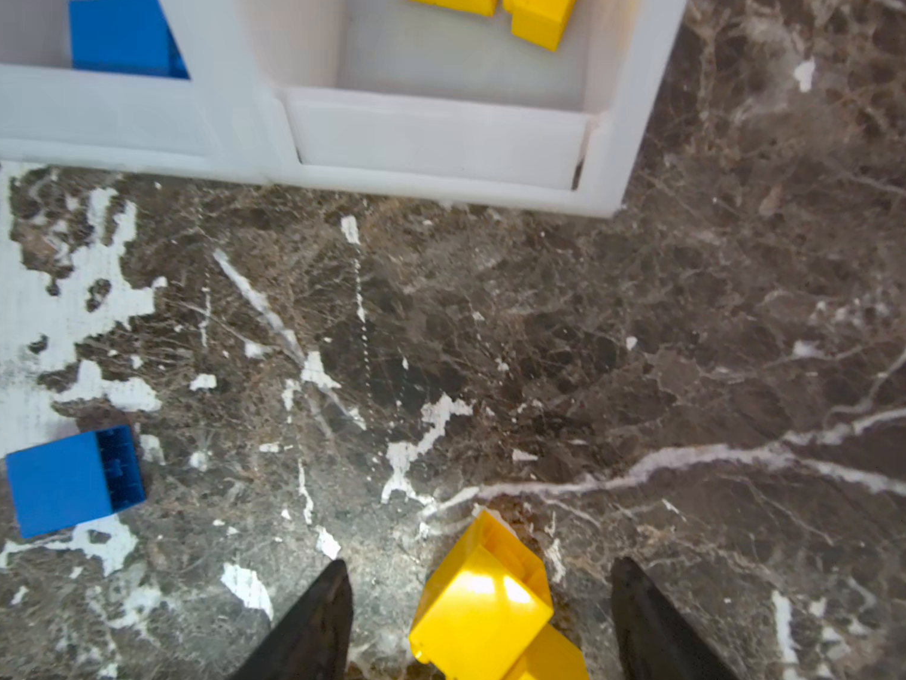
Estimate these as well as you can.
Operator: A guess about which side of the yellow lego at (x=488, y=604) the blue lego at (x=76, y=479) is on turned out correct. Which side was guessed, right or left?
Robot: left
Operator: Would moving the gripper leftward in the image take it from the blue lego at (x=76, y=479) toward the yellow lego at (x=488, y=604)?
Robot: no
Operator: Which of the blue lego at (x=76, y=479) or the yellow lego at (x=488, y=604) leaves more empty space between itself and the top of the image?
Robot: the yellow lego
